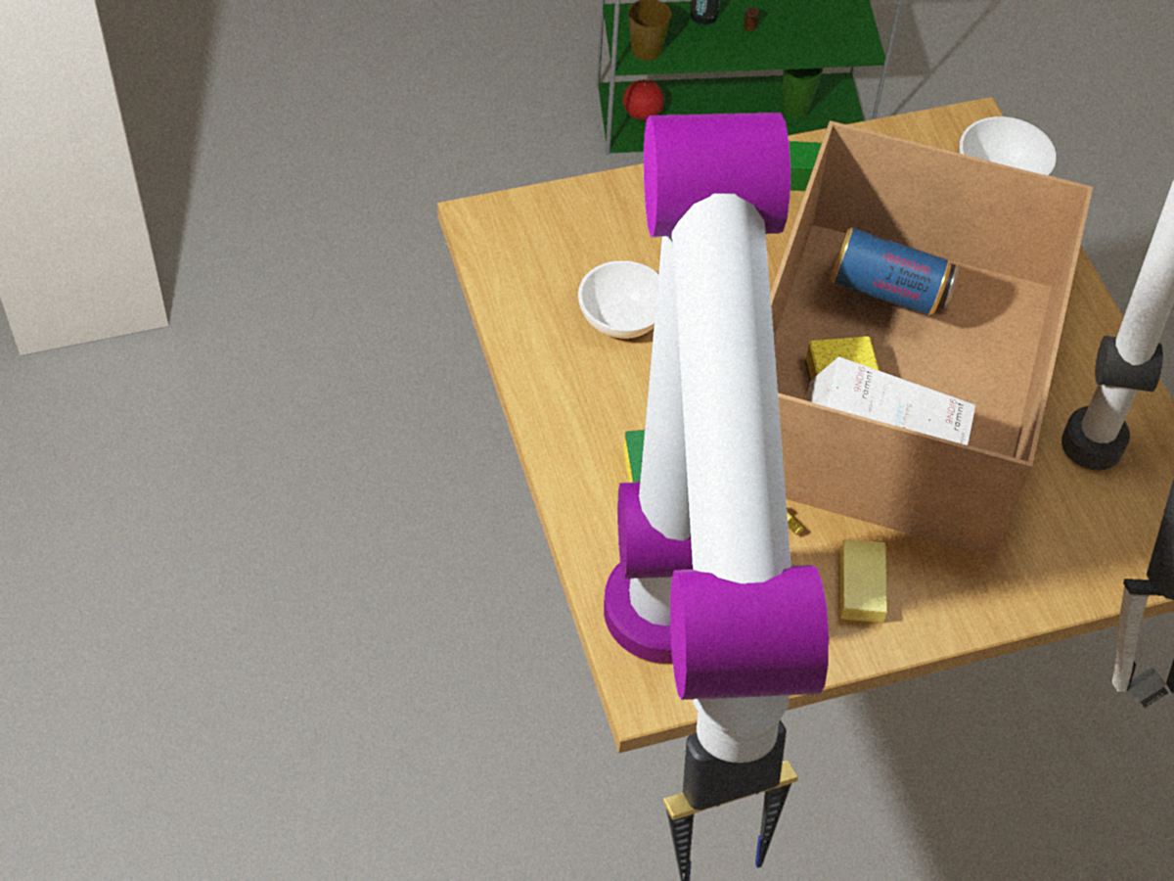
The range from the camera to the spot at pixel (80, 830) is 2.7 metres.
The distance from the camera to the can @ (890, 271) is 2.1 metres.
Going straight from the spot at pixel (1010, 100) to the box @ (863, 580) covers 2.1 metres.
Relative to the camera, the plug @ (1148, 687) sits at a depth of 1.7 metres.
